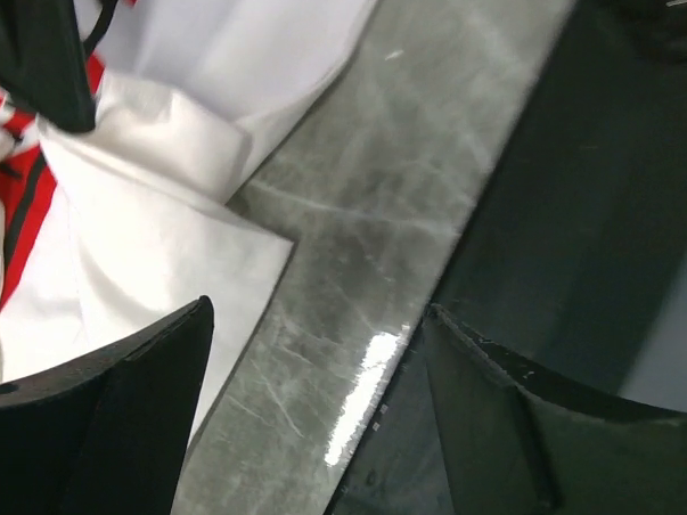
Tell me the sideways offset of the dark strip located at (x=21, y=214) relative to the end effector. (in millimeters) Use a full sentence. The side offset from the fingertips to the dark strip located at (x=21, y=214) works out to 169mm left.
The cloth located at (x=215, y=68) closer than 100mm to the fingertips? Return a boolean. False
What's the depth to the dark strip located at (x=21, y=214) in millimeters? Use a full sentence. Relative to the camera, the dark strip located at (x=21, y=214) sits at a depth of 245mm.
